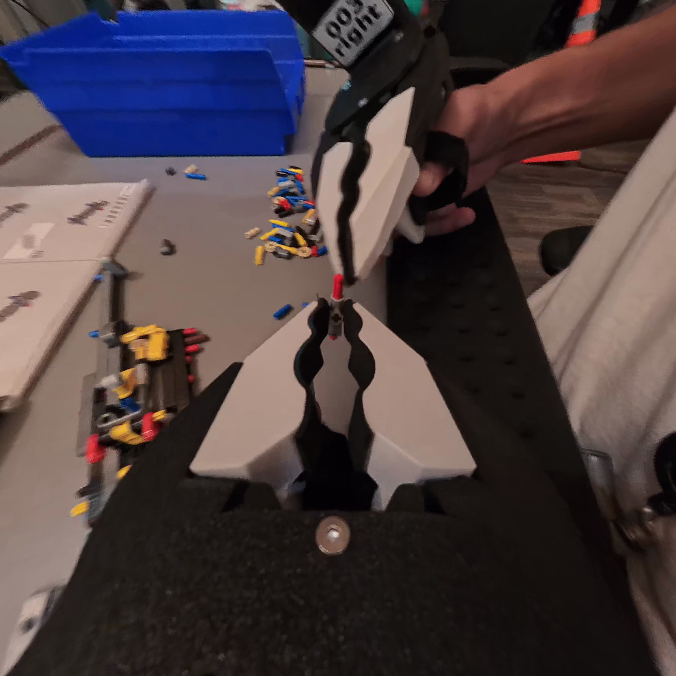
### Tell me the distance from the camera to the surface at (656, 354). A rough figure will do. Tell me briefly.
About 123 millimeters.

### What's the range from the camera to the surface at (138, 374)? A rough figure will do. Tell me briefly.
I'd estimate 184 millimeters.

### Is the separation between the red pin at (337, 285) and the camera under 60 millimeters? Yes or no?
no

